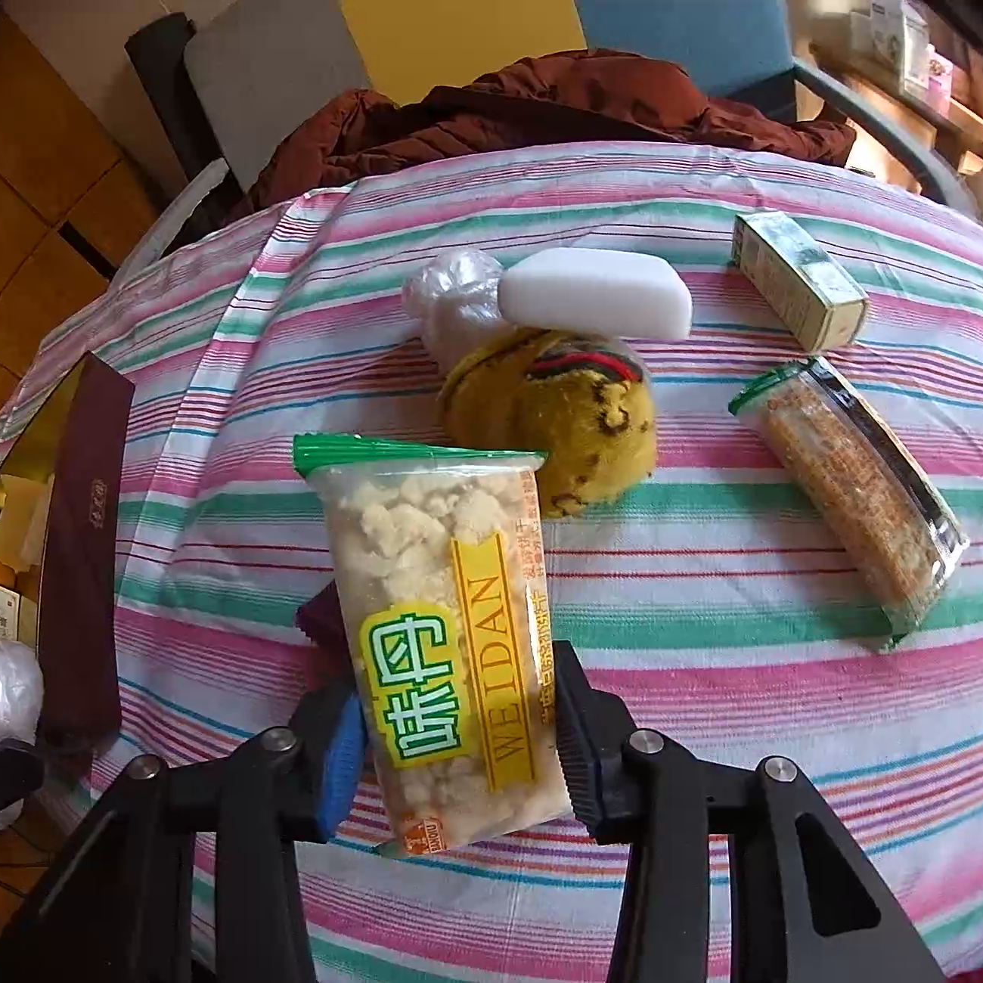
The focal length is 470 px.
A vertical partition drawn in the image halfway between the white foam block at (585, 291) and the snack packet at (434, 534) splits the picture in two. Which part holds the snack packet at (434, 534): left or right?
Left

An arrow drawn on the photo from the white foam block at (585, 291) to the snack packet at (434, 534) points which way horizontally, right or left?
Left

